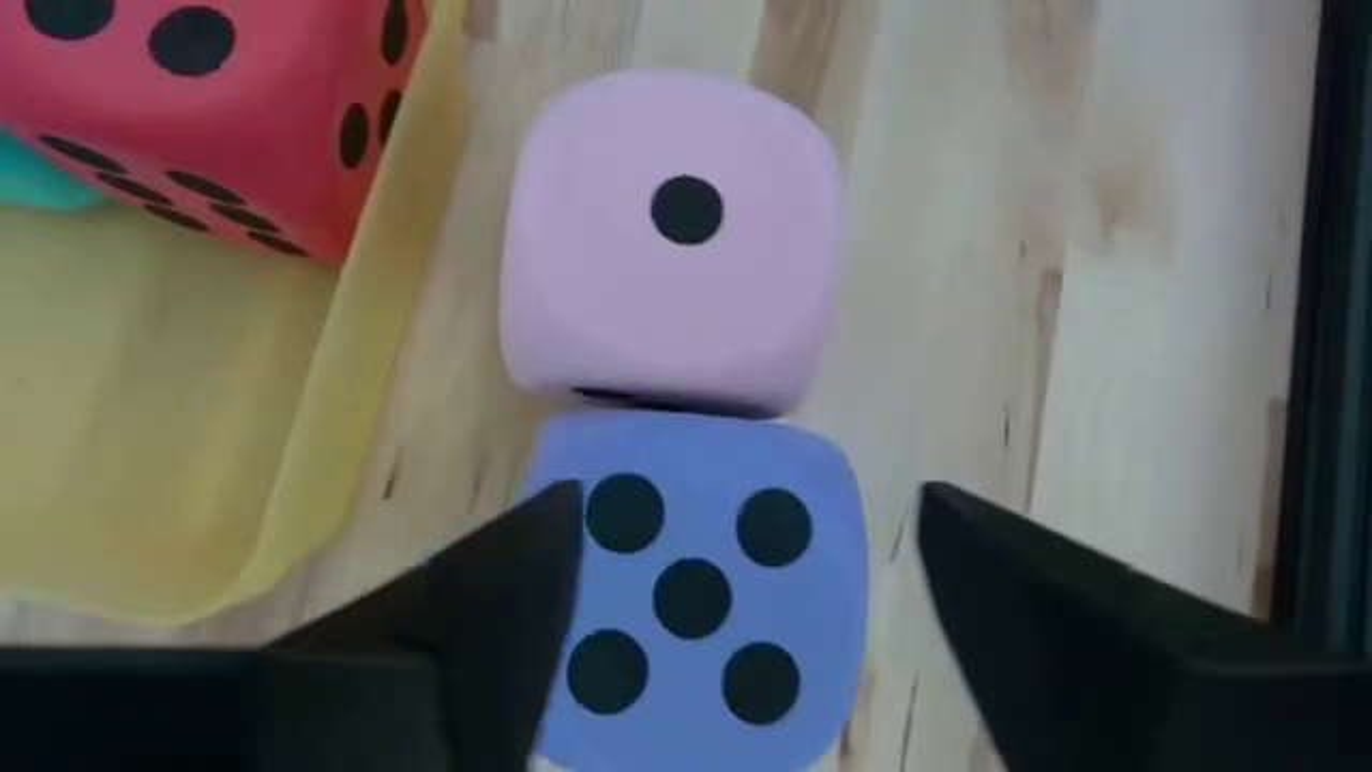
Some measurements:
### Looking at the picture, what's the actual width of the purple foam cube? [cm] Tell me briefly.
My estimate is 7.7 centimeters.

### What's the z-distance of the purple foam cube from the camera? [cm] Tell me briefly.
Roughly 15.8 centimeters from the viewpoint.

